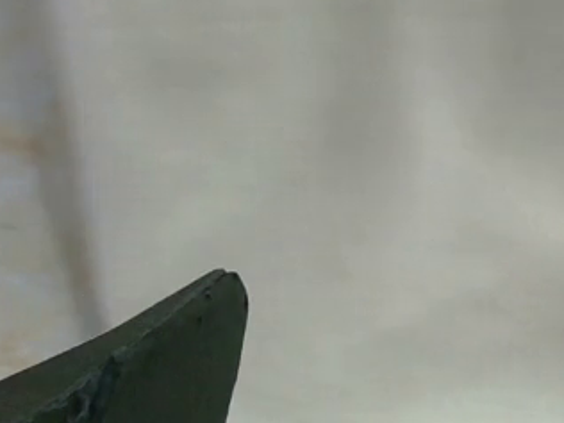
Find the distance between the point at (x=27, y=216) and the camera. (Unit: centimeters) 28.1 cm.
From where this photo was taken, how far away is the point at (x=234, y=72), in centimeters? 26.3 cm.
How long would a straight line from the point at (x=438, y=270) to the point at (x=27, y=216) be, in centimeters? 14.3 cm.
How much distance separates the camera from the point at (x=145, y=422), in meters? 0.108 m.
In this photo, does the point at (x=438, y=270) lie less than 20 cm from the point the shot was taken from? No.
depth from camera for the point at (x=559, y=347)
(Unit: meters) 0.297 m.
